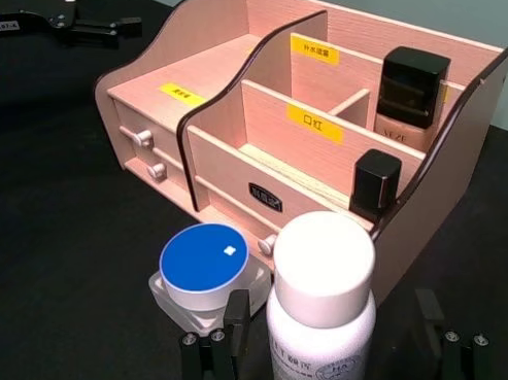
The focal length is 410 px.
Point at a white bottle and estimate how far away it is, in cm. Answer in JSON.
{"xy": [320, 302], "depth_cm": 13.1}
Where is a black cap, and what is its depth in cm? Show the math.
Location: (414, 73)
Endpoints: (400, 119), (420, 50)
Size in the image = sqrt((420 - 400)**2 + (119 - 50)**2) = 72 px
Real size ~ 4.5 cm
Distance = focal length * real size / size in the image = 410 * 4.5 / 72 = 25.6 cm
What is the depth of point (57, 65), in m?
0.572
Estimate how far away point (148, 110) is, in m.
0.322
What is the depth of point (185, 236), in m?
0.259
